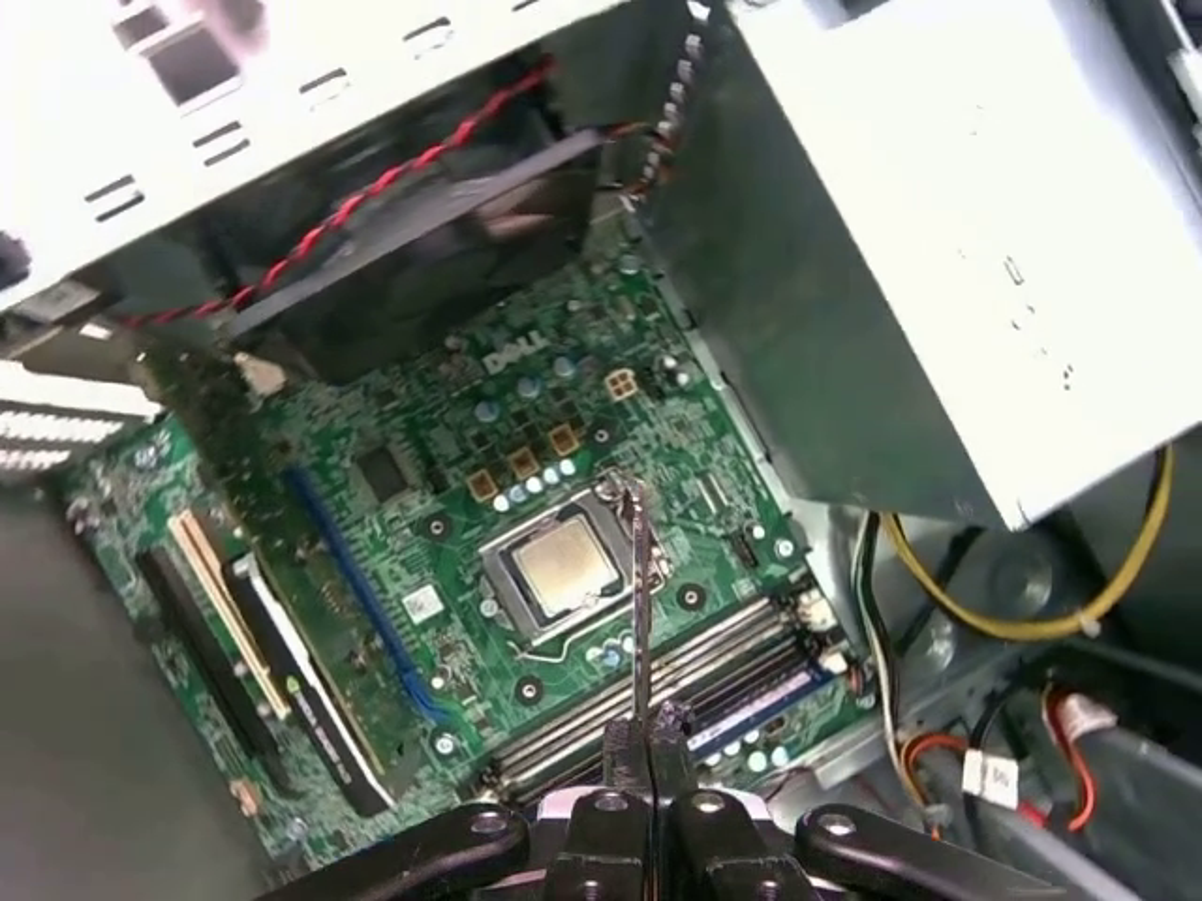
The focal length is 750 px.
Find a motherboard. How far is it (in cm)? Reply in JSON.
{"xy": [372, 573], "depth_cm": 29.6}
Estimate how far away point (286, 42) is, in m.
0.139
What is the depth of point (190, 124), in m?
0.138
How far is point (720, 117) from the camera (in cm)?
19.3
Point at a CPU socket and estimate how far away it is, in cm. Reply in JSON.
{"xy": [556, 571], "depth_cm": 29.5}
